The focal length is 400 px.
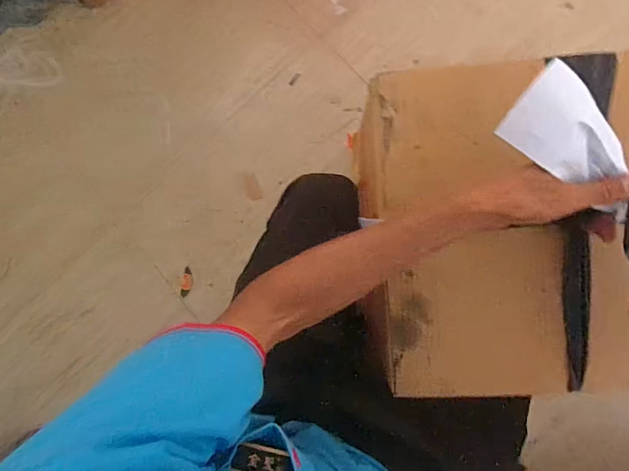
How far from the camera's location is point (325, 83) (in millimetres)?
813

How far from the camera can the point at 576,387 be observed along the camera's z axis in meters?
0.438

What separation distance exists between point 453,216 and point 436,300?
4.85 inches

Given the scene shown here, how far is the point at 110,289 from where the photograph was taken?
34.08 inches

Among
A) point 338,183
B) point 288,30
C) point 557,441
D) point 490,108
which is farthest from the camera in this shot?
point 288,30

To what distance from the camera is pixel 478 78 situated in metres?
0.430

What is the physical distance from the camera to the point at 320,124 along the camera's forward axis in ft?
2.660

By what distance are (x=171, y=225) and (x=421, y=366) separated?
0.597 metres

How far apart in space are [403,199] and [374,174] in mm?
44

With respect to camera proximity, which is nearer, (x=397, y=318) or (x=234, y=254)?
(x=397, y=318)

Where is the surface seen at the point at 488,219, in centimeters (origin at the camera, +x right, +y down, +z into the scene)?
(16.1, -1.5, 37.3)

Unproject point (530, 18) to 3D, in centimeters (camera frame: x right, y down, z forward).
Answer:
(41.9, -42.2, 77.3)

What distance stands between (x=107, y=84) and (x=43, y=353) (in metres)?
0.618

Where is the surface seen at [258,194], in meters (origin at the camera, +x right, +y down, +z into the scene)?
(-0.117, -0.086, 0.819)

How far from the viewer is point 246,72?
84.3 centimetres

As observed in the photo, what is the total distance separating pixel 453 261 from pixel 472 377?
0.135 m

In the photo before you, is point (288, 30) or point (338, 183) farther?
point (288, 30)

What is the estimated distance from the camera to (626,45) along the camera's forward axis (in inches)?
29.46

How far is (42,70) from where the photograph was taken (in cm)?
86.0

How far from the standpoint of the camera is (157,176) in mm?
839

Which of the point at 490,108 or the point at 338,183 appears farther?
the point at 338,183

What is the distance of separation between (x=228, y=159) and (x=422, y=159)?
0.490 meters

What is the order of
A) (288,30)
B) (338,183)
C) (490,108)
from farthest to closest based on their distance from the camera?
(288,30), (338,183), (490,108)
